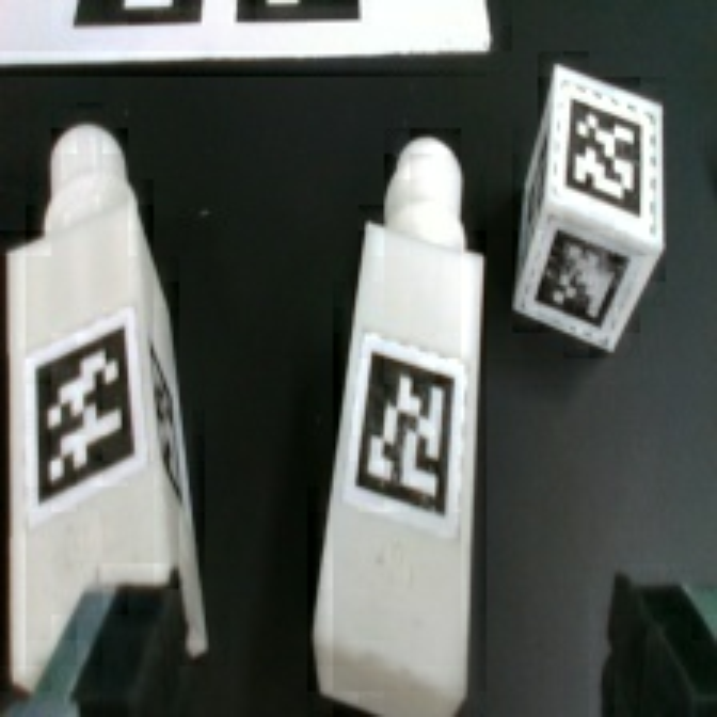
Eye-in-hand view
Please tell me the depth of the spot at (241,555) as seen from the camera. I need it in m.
approx. 0.135 m
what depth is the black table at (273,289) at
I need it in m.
approx. 0.160 m
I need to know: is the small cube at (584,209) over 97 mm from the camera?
yep
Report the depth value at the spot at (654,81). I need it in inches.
approx. 7.6 in
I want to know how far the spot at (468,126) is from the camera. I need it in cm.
approx. 18.3 cm
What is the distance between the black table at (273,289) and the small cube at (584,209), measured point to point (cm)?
approx. 9.1 cm
